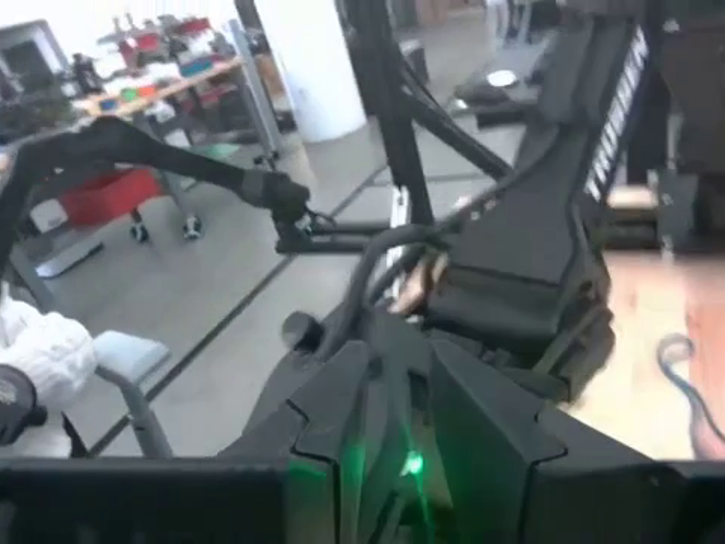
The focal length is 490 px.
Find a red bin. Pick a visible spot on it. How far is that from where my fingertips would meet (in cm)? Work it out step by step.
Where the fingertips would meet: pixel (399, 358), depth ≈ 10.9 cm
Red bin: pixel (114, 194), depth ≈ 320.7 cm
Forward = object depth - fingertip depth = 320.7 - 10.9 = 309.8 cm
Right of the fingertips ≈ -157.3 cm
Down from the fingertips ≈ -54.9 cm
Total distance = sqrt(forward^2 + right^2 + down^2) = sqrt(309.8^2 + (-157.3)^2 + (-54.9)^2) = 351.8 cm
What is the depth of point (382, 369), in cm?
16.0
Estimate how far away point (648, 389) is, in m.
0.425
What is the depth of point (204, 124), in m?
4.000
